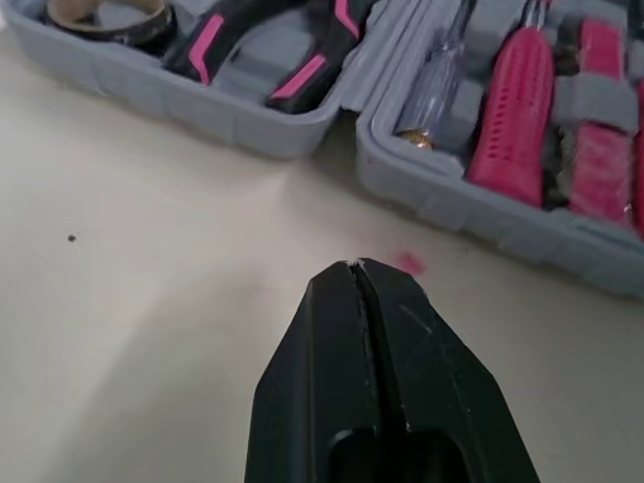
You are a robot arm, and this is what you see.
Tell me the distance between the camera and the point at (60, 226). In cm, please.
13.7 cm.
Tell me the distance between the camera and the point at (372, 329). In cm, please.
7.3 cm.
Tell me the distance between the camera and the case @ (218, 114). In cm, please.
14.9 cm.
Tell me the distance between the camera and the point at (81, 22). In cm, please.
16.8 cm.
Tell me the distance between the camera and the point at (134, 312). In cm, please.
12.6 cm.
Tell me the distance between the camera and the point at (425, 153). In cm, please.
14.6 cm.
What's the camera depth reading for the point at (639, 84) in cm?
19.1 cm.
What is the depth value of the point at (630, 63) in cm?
20.0 cm.
